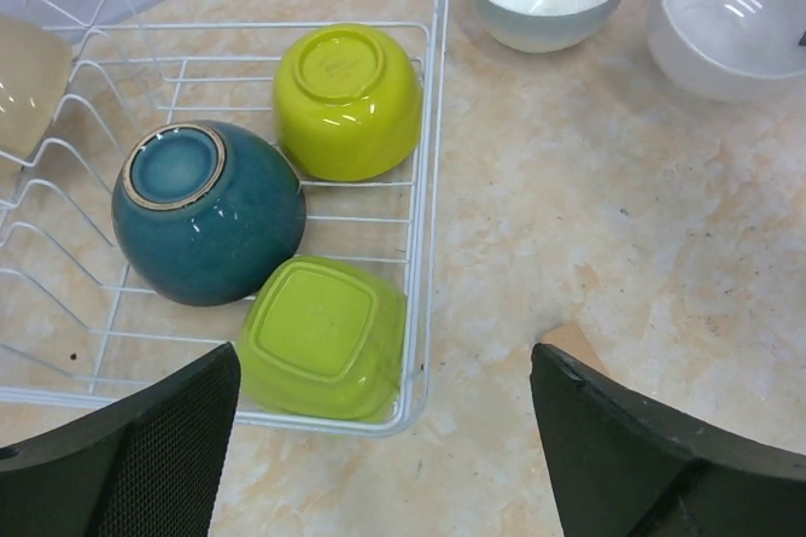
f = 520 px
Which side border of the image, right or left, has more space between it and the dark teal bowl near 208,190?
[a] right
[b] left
[a] right
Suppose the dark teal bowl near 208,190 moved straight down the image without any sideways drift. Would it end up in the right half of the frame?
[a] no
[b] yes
[a] no
